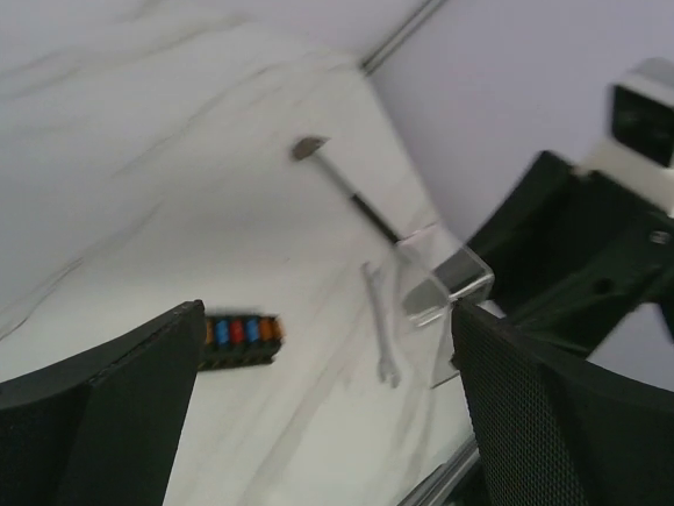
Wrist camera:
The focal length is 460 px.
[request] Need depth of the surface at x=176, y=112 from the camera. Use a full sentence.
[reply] The photo places the surface at x=176, y=112 at a depth of 20.7 inches.
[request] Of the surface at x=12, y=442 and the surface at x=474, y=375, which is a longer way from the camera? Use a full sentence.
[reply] Between the surface at x=474, y=375 and the surface at x=12, y=442, the one that lies farther from the camera is the surface at x=474, y=375.
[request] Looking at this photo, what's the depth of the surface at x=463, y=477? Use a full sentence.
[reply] The camera is separated from the surface at x=463, y=477 by 22.5 inches.
